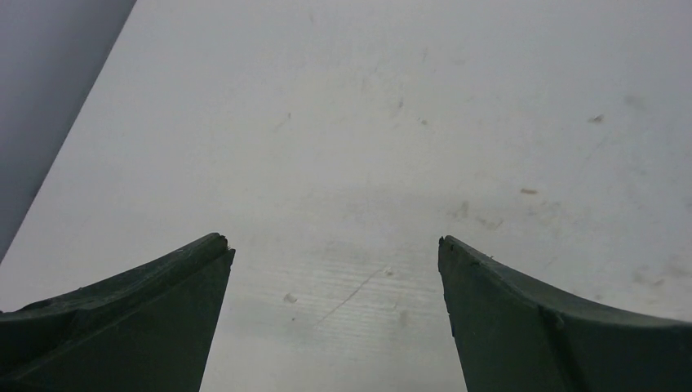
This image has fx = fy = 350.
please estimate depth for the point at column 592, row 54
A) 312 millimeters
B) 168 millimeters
A
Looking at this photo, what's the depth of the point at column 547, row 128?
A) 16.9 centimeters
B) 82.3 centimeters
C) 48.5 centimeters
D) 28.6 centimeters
D
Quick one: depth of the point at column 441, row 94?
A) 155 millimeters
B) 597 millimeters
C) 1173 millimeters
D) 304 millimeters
D
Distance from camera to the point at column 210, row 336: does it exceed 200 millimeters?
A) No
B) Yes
A
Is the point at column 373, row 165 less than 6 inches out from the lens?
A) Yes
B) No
B
